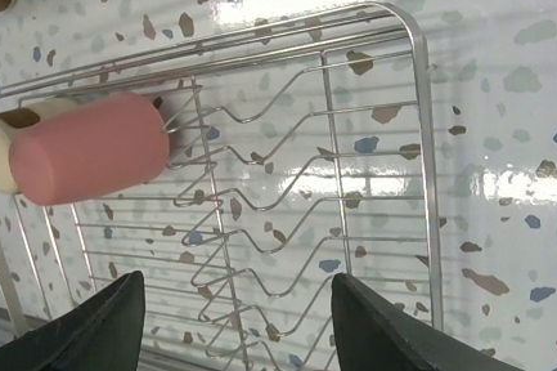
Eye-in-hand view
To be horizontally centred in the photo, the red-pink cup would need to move right.
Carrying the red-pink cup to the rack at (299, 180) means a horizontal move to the right in the frame.
